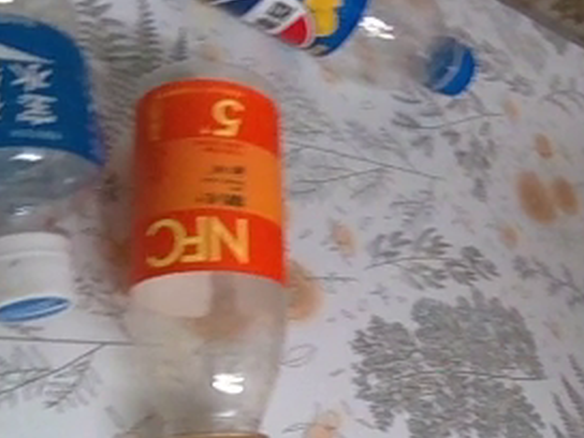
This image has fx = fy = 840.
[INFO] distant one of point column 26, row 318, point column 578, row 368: point column 578, row 368
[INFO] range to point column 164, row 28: 0.406 m
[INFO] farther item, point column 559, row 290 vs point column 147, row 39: point column 559, row 290
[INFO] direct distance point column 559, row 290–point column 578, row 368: 0.053 m
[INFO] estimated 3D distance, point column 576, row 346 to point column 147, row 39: 0.318 m
